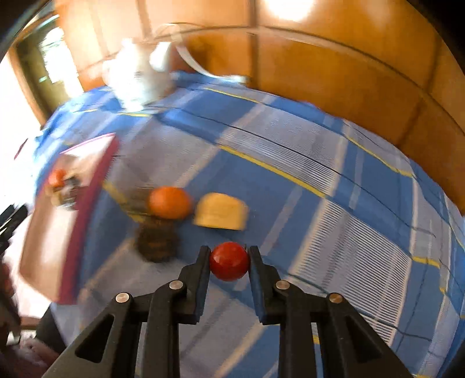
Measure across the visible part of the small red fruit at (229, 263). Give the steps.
Physical size ≈ 2.6 cm
Opposite edges: (229, 241), (230, 281)
Size in pixels = sqrt((230 - 229)^2 + (281 - 241)^2) = 40 px
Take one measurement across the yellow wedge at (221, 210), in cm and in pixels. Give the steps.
Physical size ≈ 3.6 cm
Opposite edges: (219, 228), (224, 194)
Size in pixels = sqrt((224 - 219)^2 + (228 - 194)^2) = 34 px
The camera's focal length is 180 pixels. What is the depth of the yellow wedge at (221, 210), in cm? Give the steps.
Depth = focal length * physical size / size in pixels = 180 * 3.6 / 34 = 19.1 cm
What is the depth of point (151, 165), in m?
0.248
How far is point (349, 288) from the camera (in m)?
0.148
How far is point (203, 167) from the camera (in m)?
0.243
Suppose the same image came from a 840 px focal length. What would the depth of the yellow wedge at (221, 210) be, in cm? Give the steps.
Depth = focal length * physical size / size in pixels = 840 * 3.6 / 34 = 88.9 cm
